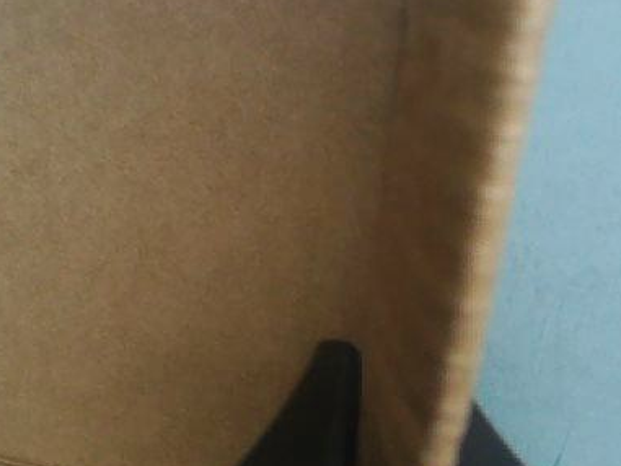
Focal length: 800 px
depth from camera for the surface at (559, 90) 35.8 centimeters
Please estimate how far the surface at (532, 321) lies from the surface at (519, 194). 5.6 centimeters
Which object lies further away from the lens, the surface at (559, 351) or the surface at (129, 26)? The surface at (559, 351)
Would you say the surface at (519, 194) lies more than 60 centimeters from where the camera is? No
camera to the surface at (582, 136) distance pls 35.3 centimeters
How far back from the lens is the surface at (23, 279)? 18.6 centimeters
